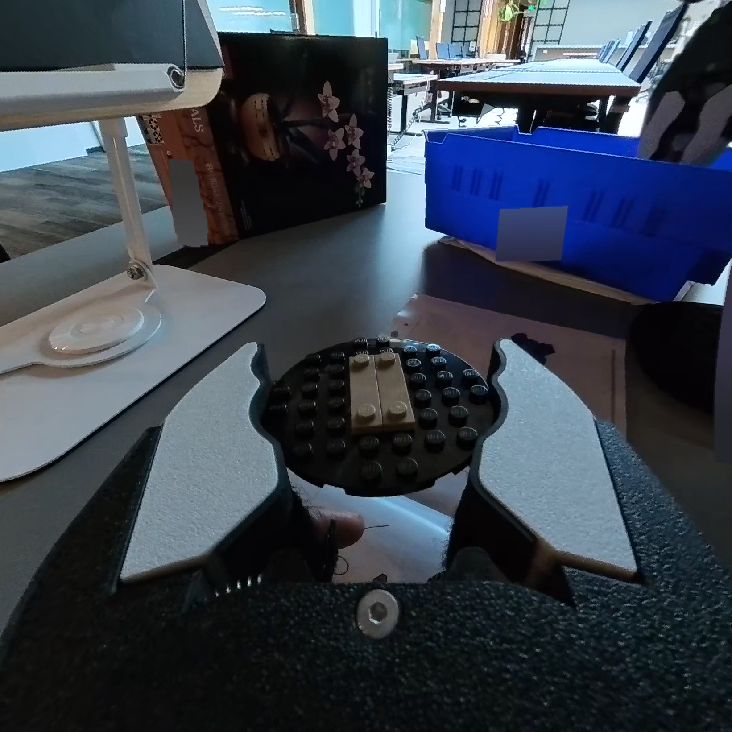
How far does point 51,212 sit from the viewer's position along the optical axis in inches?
103.00

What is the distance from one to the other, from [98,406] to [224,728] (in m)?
0.24

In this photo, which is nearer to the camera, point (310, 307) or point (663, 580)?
point (663, 580)

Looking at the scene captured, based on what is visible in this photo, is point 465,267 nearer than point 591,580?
No

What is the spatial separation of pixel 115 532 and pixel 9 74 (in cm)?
23.0

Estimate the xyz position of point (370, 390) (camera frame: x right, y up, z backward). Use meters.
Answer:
(0.002, -0.007, -0.111)

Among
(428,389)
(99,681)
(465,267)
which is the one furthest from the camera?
(465,267)

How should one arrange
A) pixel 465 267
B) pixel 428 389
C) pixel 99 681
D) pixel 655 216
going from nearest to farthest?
pixel 99 681 → pixel 428 389 → pixel 655 216 → pixel 465 267

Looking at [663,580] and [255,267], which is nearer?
[663,580]

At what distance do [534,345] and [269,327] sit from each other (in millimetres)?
215

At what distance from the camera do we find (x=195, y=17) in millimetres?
262

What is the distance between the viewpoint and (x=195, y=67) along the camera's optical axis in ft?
0.86

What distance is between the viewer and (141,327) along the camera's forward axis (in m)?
0.29

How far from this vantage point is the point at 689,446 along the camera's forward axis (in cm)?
20.2

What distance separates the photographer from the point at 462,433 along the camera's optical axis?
95 mm

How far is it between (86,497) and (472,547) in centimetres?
20.8

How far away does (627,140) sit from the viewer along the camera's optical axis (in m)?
0.41

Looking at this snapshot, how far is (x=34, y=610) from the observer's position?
0.06 metres

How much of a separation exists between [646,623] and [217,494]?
7.4 cm

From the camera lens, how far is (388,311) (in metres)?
0.32

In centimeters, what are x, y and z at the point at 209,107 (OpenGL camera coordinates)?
(-15.6, 25.9, -36.4)

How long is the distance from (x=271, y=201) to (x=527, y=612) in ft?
1.60

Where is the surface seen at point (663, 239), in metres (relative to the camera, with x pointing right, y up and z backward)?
(0.239, 0.102, -0.279)
